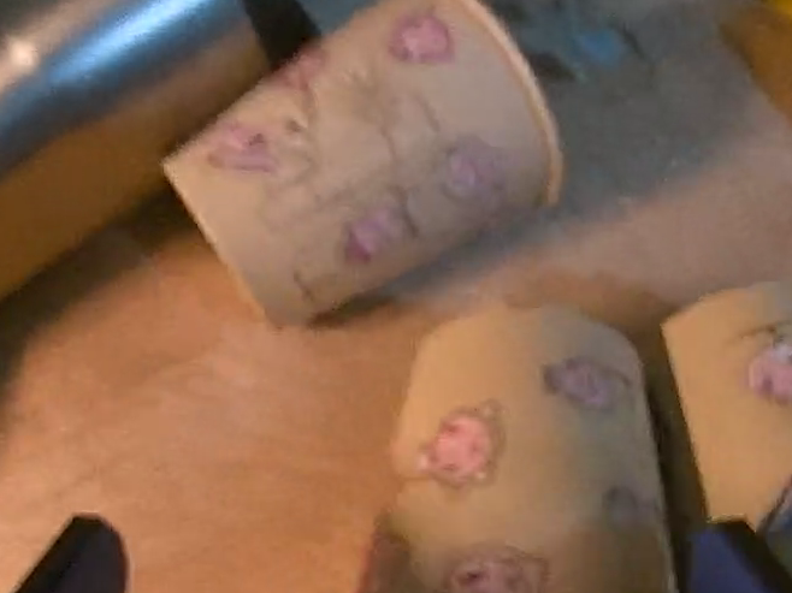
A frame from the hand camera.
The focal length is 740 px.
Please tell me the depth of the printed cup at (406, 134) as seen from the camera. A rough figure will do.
Its depth is about 16 centimetres.

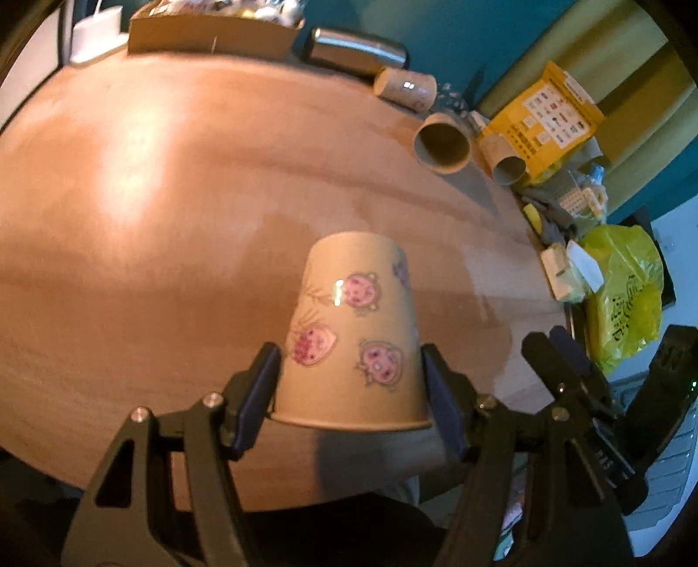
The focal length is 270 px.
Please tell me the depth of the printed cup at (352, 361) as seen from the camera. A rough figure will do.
Its depth is about 9 centimetres.

